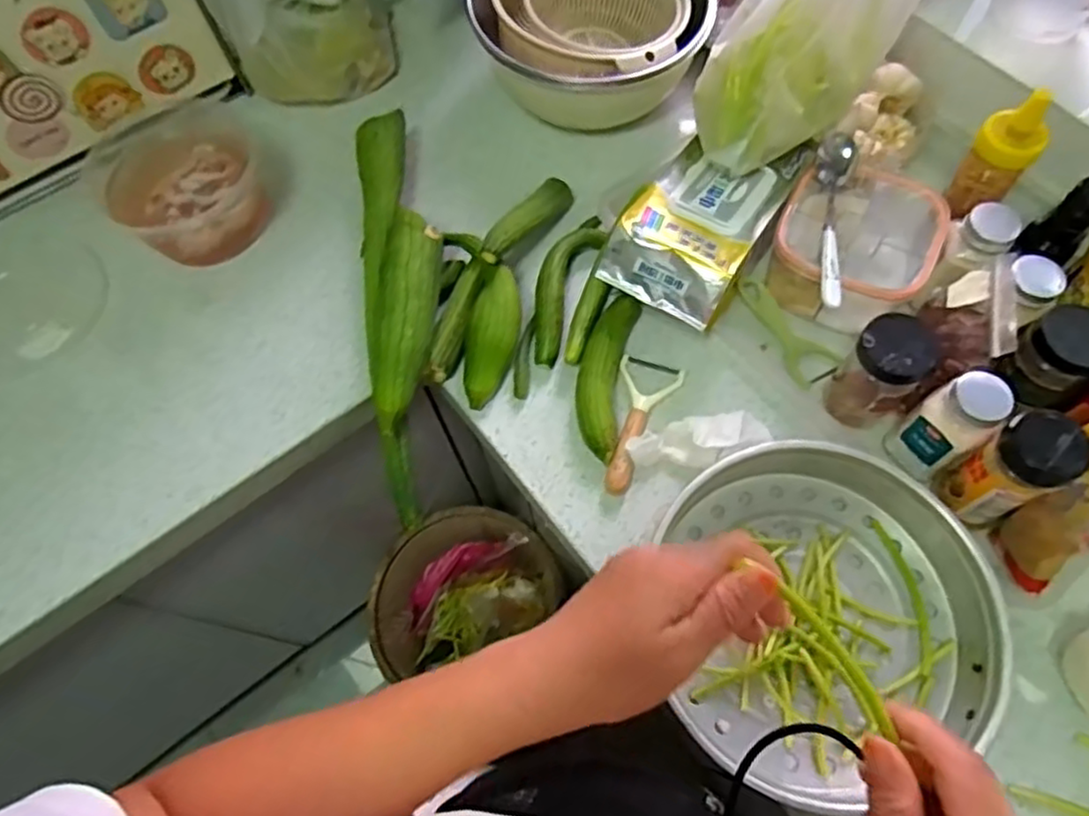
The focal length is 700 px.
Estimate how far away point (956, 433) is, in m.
0.557
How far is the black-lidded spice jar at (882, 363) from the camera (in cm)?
60.5
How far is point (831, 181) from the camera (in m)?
0.610
